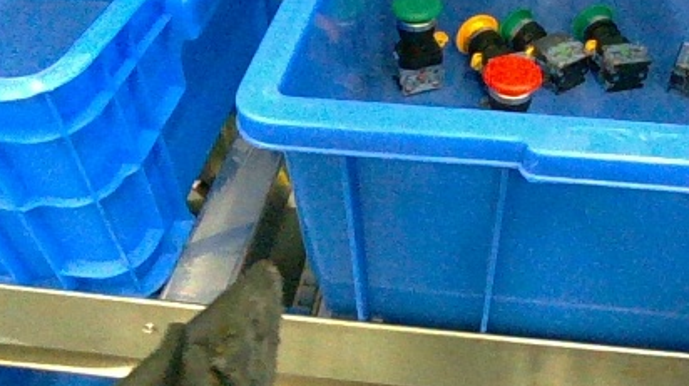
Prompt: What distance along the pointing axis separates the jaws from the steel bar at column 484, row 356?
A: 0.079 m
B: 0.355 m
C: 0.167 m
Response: C

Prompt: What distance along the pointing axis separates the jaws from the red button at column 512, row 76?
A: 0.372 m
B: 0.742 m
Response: A

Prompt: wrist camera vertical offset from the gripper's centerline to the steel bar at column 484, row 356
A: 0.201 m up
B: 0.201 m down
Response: B

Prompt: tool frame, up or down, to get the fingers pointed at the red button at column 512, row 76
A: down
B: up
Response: A

